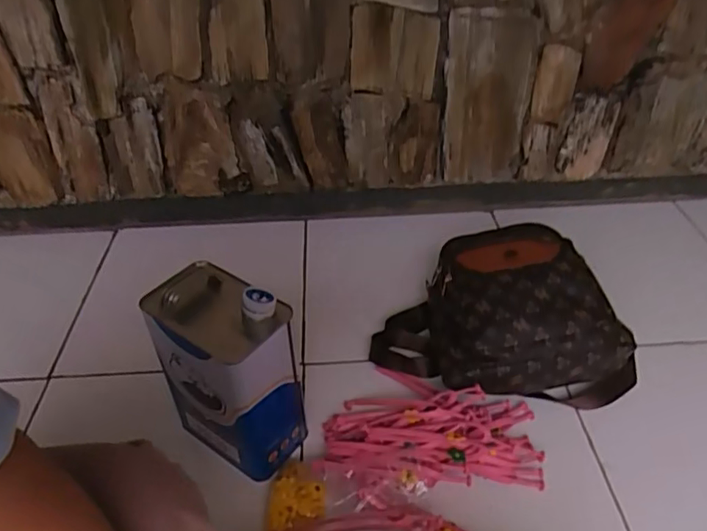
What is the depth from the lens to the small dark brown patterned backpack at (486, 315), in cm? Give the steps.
Edges: (371, 337), (636, 379)
True span across the line of sight ≈ 40.7 cm
Span in the image = √((636 - 371)² + (379 - 337)²) = 268 px
Focal length ≈ 560 px
Depth = focal length × true span / span in the image = 560 × 40.7 / 268 = 85.0 cm
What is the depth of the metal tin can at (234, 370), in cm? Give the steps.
Edges: (192, 263), (270, 478)
True span across the line of sight ≈ 29.0 cm
Span in the image = √((270 - 192)² + (478 - 263)²) = 229 px
Depth = focal length × true span / span in the image = 560 × 29.0 / 229 = 70.9 cm
